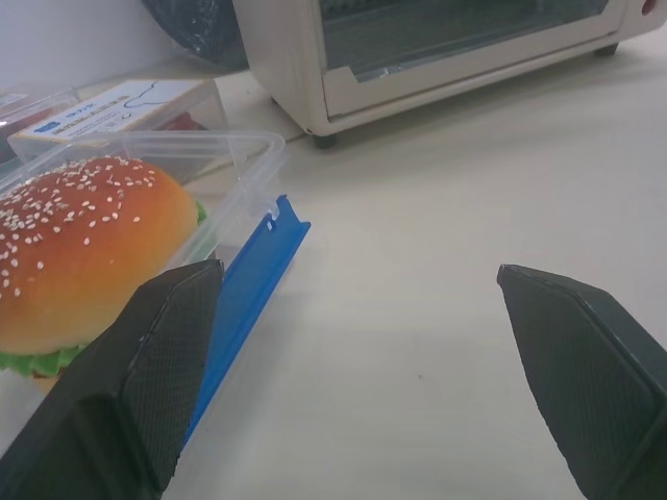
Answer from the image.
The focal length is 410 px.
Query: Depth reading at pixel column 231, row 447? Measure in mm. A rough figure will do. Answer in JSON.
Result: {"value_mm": 141}
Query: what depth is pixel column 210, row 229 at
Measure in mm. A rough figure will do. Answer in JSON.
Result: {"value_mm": 149}
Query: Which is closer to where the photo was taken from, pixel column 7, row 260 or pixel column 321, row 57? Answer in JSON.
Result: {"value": "pixel column 7, row 260"}
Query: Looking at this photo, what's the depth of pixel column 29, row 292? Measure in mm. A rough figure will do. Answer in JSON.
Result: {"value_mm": 131}
